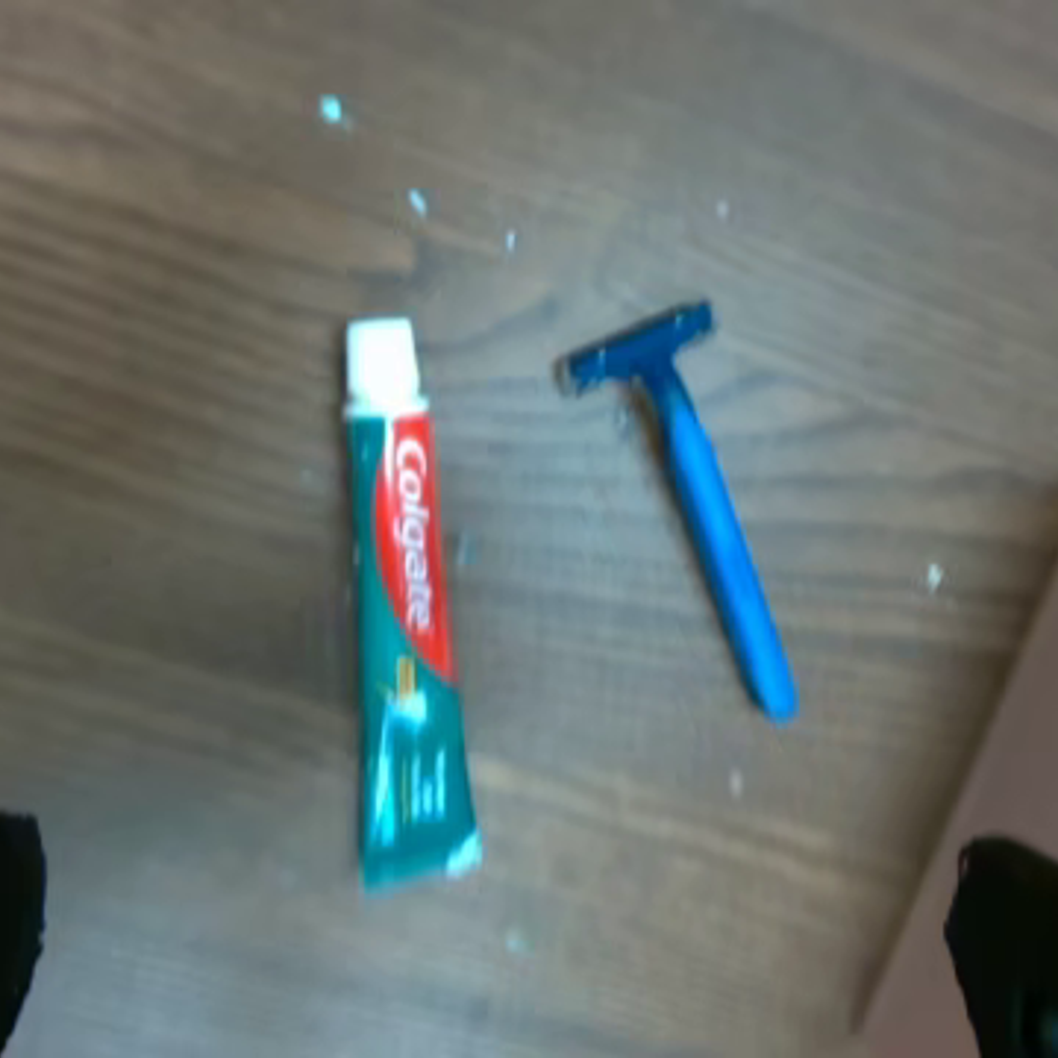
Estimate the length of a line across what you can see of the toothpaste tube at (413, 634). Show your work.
True size ≈ 14.5 cm
Edges: (403, 321), (422, 873)
Size in pixels = √((422 - 403)² + (873 - 321)²) = 552 px
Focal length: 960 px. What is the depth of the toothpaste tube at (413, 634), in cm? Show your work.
Distance = focal length × true size / size in pixels = 960 × 14.5 / 552 = 25.2 cm
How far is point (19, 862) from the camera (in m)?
0.091
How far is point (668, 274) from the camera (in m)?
0.256
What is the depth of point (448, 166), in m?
0.245
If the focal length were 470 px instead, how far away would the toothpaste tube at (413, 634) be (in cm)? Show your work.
Distance = focal length × true size / size in pixels = 470 × 14.5 / 552 = 12.3 cm
